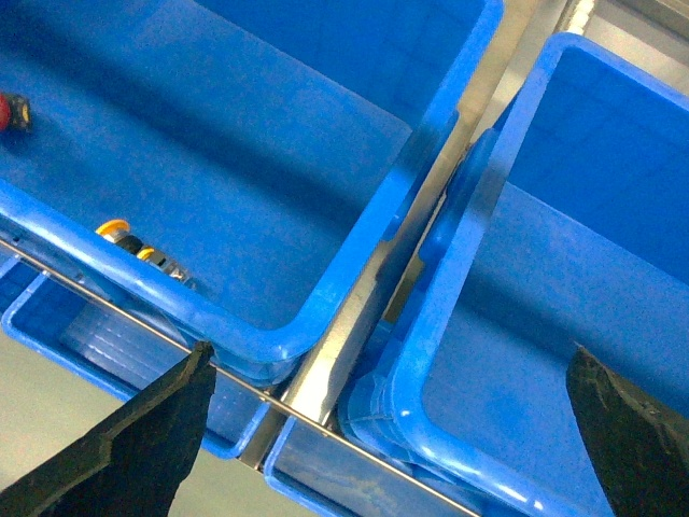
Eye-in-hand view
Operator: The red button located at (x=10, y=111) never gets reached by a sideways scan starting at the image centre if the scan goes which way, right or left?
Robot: right
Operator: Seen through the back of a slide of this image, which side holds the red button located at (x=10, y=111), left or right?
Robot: right
